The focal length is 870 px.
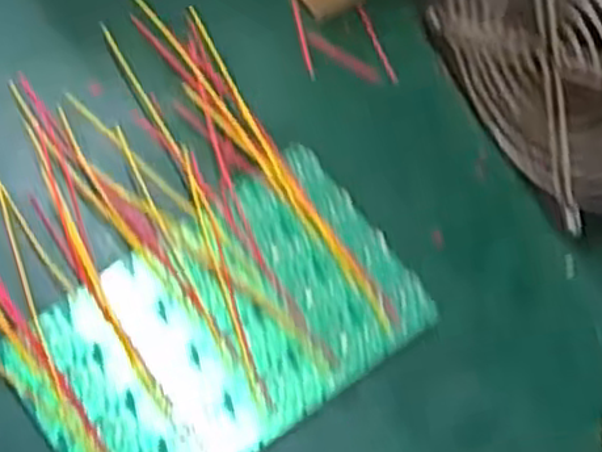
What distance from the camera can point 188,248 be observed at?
40.6 cm

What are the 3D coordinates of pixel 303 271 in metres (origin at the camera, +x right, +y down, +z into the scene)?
(0.001, 0.021, 0.410)

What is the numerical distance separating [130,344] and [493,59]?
0.22 metres

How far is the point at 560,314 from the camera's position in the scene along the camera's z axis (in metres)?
0.44

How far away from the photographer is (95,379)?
378mm

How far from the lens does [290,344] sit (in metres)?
0.39

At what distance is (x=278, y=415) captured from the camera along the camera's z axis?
38.6cm

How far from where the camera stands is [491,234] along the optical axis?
1.490 feet

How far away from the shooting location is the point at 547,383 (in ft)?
1.40

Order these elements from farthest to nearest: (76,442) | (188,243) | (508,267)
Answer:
(508,267) > (188,243) > (76,442)

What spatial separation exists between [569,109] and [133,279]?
20.9cm

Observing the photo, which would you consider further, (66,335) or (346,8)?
(346,8)

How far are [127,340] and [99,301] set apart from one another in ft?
0.07

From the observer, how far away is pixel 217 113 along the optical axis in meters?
0.42

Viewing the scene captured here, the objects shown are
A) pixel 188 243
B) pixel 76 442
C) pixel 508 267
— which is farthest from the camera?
pixel 508 267

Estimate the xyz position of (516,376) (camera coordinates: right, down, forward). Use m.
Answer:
(0.101, 0.072, 0.429)

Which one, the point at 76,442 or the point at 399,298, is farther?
the point at 399,298

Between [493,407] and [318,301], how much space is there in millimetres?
97

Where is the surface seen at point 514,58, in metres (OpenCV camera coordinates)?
(0.096, -0.076, 0.414)

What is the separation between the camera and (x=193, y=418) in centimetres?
37.9

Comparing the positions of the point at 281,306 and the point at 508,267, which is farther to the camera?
the point at 508,267

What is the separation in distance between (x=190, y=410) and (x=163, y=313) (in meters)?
0.05
